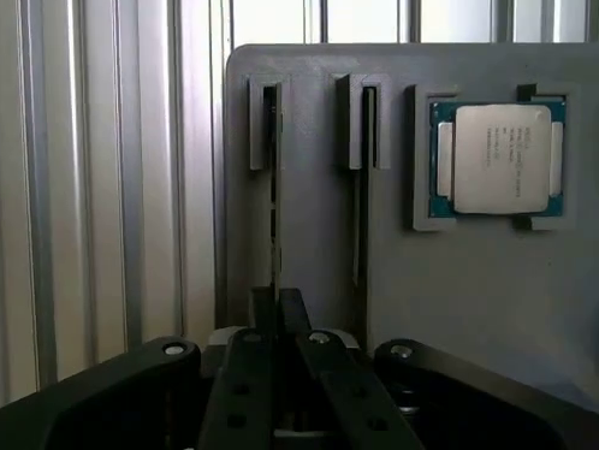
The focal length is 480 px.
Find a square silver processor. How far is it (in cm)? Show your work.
Pixel: (503, 170)
Edges: (503, 105), (503, 213)
Apparent span = 213 - 105 = 108 px
Physical span ≈ 4.2 cm
Distance from the camera = focal length · physical span / apparent span = 480 · 4.2 / 108 = 18.7 cm
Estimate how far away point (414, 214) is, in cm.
18.5
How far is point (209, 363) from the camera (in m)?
0.11
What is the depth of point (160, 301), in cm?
20.4
